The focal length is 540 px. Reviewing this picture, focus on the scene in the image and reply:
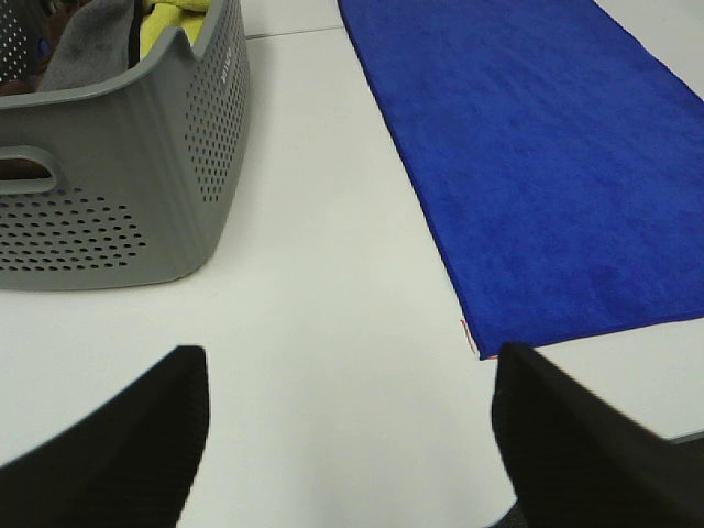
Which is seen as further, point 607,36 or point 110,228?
point 607,36

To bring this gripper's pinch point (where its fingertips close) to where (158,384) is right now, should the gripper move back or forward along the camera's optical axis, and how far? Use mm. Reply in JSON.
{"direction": "back", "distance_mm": 25}

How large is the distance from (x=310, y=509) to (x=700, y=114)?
1.771 ft

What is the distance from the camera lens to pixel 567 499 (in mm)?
87

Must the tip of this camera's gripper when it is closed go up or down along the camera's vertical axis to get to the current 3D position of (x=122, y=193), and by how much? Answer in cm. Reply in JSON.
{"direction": "up", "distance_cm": 6.3}

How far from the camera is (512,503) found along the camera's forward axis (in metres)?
0.336

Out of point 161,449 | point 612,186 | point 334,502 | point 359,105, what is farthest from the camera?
point 359,105

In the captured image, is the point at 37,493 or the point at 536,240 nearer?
the point at 37,493

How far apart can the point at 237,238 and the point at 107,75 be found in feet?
0.620

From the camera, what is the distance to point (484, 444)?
0.359 m

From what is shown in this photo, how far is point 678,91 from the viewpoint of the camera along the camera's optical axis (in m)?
0.594

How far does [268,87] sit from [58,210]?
317 millimetres

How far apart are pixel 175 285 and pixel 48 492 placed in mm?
400

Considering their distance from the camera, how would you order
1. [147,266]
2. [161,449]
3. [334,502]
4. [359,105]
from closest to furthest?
1. [161,449]
2. [334,502]
3. [147,266]
4. [359,105]

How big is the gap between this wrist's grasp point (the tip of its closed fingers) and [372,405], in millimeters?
271

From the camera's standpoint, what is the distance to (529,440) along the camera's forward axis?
0.333 ft

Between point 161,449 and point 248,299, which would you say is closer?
point 161,449

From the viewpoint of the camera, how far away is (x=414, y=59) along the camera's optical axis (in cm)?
65.2

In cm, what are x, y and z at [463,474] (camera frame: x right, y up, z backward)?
(7.2, -14.9, -34.7)

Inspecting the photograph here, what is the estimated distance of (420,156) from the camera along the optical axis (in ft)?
1.775

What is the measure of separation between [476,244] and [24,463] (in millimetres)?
423

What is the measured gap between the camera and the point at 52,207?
371 mm

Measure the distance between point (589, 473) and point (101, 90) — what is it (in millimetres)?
311

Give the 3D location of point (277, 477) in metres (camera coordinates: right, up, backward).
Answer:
(-0.046, -0.152, -0.349)

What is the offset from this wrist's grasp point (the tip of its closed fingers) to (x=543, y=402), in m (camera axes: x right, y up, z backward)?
(0.034, 0.004, 0.026)

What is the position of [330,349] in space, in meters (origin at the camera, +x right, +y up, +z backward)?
(-0.015, -0.082, -0.408)

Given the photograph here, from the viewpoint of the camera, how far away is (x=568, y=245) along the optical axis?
0.463m
